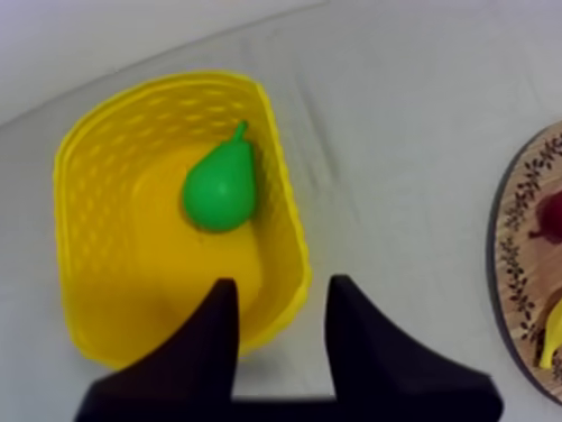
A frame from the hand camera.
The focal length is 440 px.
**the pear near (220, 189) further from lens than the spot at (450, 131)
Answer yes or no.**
No.

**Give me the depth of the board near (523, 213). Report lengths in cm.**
36.8

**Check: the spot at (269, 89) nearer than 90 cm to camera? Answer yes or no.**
Yes.

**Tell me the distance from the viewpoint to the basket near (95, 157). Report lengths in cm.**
35.9

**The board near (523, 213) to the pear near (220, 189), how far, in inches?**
11.1

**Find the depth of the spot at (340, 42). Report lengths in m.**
0.452

